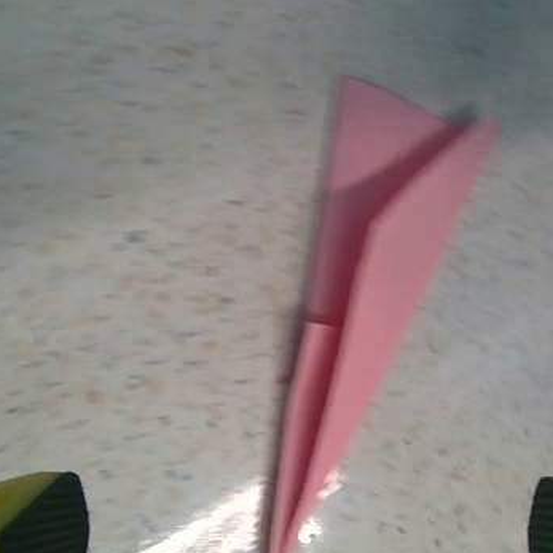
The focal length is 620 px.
**Question:** By how much should the gripper move forward to bring its tips level with the paper plane, in centimeters?
**Answer:** Around 13 cm

**Question:** How much do the fingers need to go left or right to get in line with the paper plane, in centimeters?
**Answer:** 2 cm right

